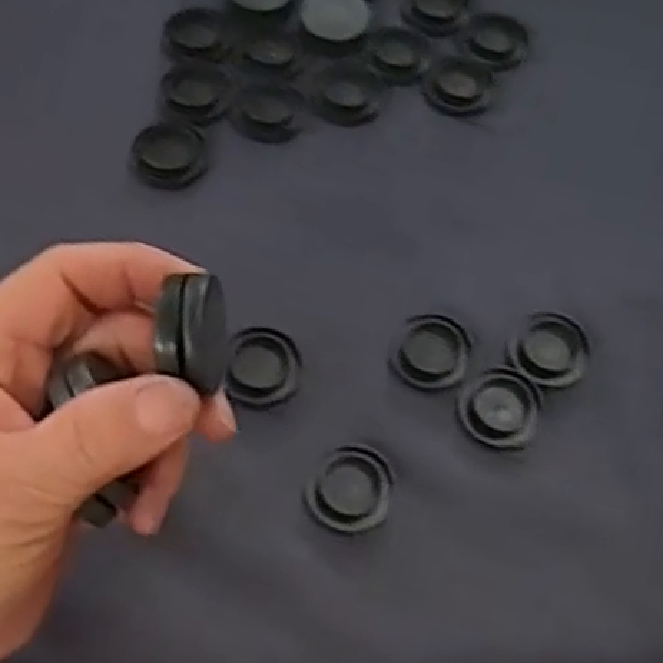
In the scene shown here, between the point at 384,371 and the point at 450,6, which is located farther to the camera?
the point at 450,6

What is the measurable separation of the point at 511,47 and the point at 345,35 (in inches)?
3.21

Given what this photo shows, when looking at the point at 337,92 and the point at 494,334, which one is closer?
the point at 494,334

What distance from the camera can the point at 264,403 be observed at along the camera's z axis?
39.5cm

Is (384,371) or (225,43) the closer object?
(384,371)

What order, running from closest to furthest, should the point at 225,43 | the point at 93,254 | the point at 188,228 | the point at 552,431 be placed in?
the point at 93,254 → the point at 552,431 → the point at 188,228 → the point at 225,43

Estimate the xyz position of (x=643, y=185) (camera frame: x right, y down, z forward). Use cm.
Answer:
(14.0, -6.5, 44.1)

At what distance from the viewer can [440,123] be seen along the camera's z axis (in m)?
0.465

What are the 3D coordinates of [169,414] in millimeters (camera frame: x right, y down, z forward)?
(-41, 21, 256)

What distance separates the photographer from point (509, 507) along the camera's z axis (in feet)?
1.227

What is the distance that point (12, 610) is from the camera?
27.1cm

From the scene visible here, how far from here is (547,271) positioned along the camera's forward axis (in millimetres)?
426

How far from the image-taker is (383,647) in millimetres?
356

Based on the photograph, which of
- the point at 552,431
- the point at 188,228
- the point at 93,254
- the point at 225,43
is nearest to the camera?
the point at 93,254

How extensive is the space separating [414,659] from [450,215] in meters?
0.191

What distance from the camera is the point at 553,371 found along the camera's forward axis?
0.399m

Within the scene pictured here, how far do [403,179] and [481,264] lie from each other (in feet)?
0.183

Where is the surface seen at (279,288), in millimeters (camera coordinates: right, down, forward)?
(-21, -18, 421)

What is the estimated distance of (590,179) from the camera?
0.447m

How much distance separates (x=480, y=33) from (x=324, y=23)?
0.253ft

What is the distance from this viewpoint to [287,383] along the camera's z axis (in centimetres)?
39.8

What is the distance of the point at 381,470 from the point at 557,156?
17.3cm

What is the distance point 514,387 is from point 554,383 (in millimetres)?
16
